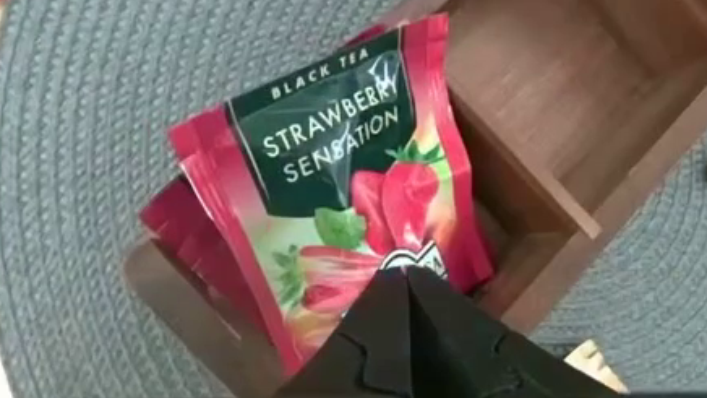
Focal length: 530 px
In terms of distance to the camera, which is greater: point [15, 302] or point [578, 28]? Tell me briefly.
Point [578, 28] is the more distant one.
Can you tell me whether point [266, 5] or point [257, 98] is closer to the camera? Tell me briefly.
Point [257, 98] is closer to the camera.
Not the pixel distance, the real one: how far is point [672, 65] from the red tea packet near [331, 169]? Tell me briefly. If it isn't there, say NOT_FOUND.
approx 13.0 cm
